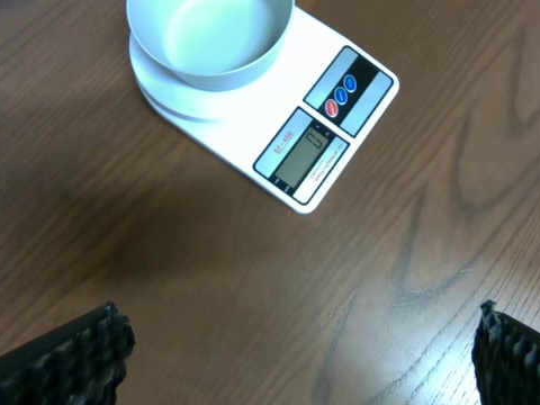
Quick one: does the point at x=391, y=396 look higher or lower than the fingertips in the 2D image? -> lower
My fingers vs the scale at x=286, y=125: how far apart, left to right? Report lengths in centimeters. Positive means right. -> -1.6
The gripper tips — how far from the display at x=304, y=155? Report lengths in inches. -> 8.8
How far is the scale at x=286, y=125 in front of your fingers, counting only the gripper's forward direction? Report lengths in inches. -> 9.2
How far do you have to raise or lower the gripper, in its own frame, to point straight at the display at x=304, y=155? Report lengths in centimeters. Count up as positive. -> -2.7
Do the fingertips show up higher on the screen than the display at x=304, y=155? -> no
